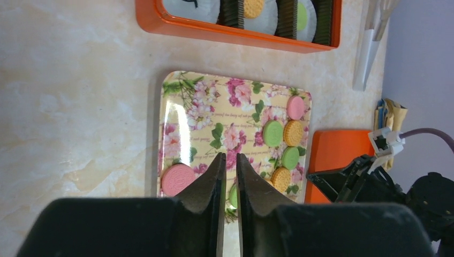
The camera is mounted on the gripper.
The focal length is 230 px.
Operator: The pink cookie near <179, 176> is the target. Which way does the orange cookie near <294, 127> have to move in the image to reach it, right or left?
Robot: left
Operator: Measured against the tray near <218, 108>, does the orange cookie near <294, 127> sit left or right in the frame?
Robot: right
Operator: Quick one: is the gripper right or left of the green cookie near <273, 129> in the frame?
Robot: left
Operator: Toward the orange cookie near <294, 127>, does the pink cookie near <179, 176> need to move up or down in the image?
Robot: up
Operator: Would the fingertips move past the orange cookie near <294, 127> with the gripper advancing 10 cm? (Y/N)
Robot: N
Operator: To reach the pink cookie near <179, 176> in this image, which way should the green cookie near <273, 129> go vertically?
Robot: down
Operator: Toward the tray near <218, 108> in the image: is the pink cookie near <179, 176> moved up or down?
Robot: up
